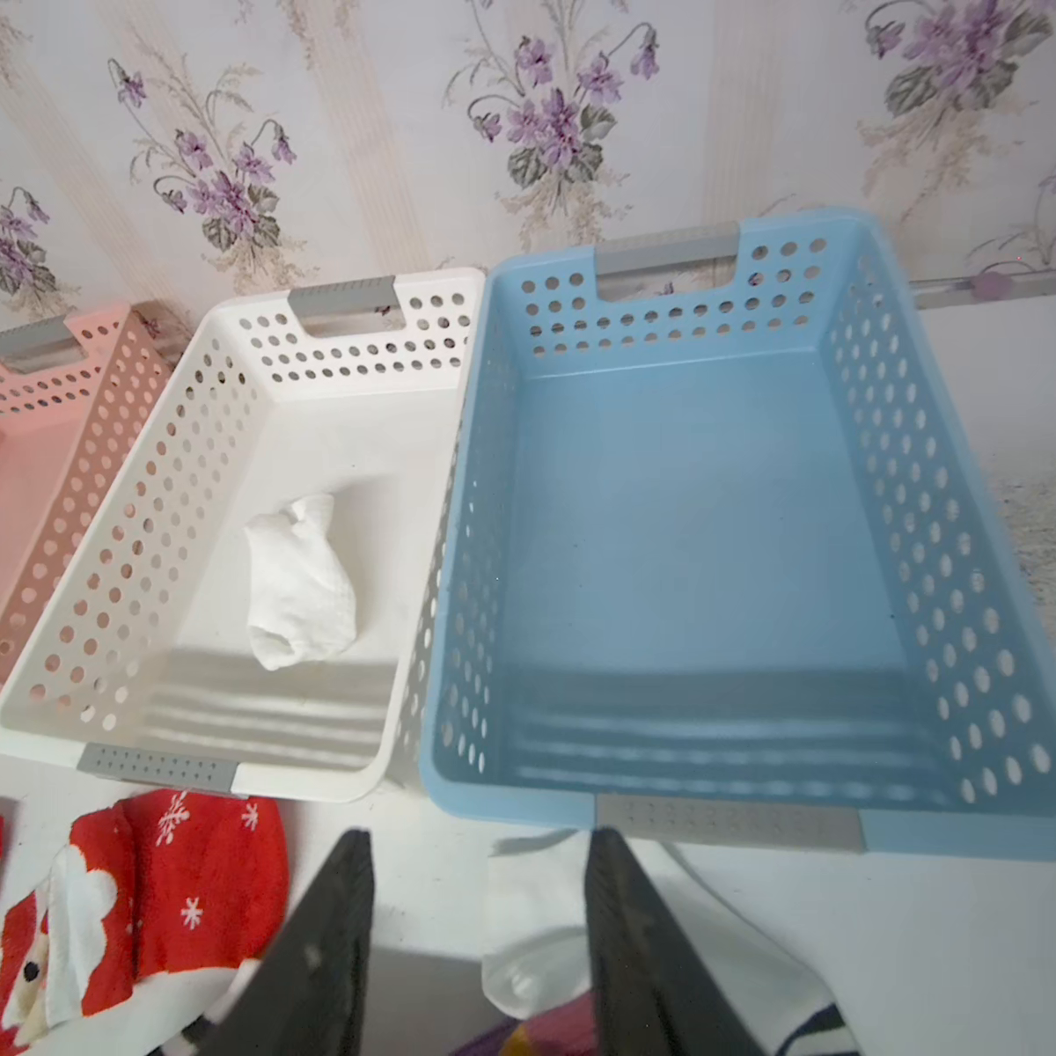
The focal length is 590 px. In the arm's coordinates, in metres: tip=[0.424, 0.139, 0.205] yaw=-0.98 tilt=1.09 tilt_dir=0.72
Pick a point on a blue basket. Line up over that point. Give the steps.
Blue basket: pixel (741, 647)
Where the gripper would land: (585, 929)
Error right in the image ≈ 0.089 m
Error up in the image ≈ 0.109 m
Image right, in the arm's axes = (cos(yaw), sin(yaw)) = (cos(-0.98), sin(-0.98)) = (0.557, -0.830)
Image up, in the arm's axes = (-sin(yaw), cos(yaw)) = (0.830, 0.557)
Move = error right × image right + error up × image up = 0.089 × (0.557, -0.830) + 0.109 × (0.830, 0.557) = (0.140, -0.013) m
New position = tip + move = (0.424, 0.139) + (0.140, -0.013) = (0.564, 0.126) m
Length of the move = √(0.140² + (-0.013)²) = 0.141 m
Already lined up (within 0.02 m)? 0.141 ≥ 0.02, so no
